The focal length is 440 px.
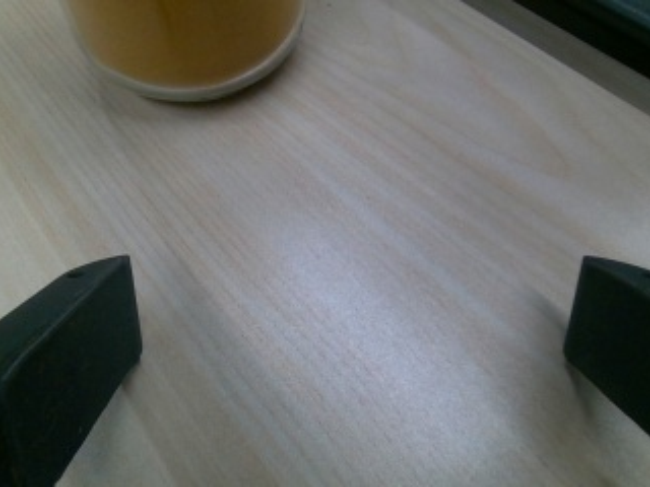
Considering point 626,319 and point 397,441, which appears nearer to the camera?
point 626,319

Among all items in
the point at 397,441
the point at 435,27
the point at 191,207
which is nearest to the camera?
the point at 397,441

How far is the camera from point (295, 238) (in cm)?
15.8

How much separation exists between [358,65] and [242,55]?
5.4 centimetres

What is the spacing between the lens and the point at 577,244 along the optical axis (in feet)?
0.527

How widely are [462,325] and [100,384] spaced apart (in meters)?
0.108

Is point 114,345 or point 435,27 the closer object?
point 114,345

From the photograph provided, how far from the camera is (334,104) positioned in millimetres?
187

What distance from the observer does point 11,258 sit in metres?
0.151

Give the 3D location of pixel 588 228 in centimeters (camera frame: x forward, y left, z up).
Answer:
(16.4, -9.6, 0.6)

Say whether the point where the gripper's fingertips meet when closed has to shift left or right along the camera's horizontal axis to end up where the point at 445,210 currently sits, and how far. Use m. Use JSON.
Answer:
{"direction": "right", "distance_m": 0.039}

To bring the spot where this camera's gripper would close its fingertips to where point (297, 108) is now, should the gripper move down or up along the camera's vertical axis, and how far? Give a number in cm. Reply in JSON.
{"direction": "up", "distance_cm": 6.3}

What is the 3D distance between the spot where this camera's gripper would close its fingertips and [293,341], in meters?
0.041

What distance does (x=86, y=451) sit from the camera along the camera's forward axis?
107mm

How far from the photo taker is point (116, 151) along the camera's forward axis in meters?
0.173

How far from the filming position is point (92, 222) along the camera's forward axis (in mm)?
159

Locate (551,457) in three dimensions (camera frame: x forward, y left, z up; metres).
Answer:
(0.129, -0.065, -0.062)

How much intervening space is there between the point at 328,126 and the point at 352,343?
0.090 meters

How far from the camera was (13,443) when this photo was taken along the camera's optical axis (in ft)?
0.200

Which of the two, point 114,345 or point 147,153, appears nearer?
point 114,345

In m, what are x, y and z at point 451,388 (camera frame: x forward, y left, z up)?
(0.136, -0.039, -0.045)

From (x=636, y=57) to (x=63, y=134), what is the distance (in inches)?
9.69

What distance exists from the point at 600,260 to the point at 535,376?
0.057m

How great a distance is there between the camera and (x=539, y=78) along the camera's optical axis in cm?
19.6

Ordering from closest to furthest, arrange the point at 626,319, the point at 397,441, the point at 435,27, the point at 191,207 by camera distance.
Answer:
1. the point at 626,319
2. the point at 397,441
3. the point at 191,207
4. the point at 435,27

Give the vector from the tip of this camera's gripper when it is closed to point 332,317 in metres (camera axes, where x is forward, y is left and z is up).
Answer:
(0.033, 0.003, -0.018)

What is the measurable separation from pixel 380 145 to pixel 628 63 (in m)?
0.120
